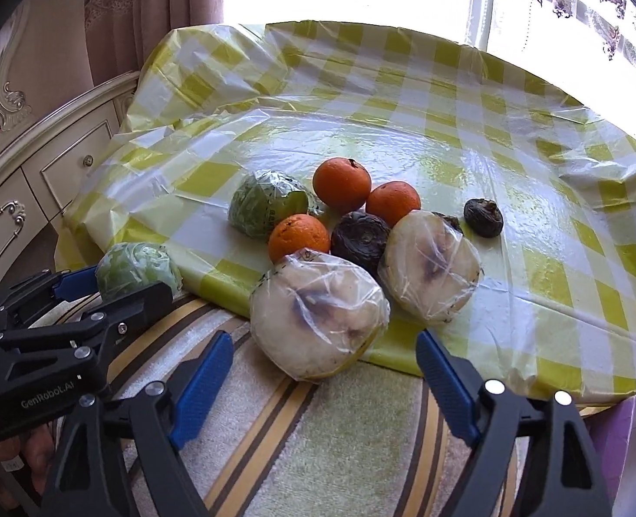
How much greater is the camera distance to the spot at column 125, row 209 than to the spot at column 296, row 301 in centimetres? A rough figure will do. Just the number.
7
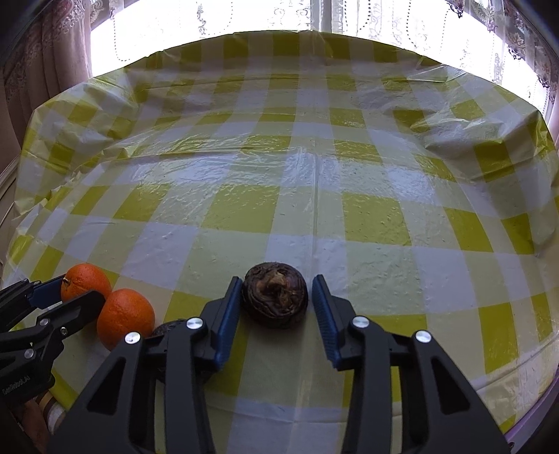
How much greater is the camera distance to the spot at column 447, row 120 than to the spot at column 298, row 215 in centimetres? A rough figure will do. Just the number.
6
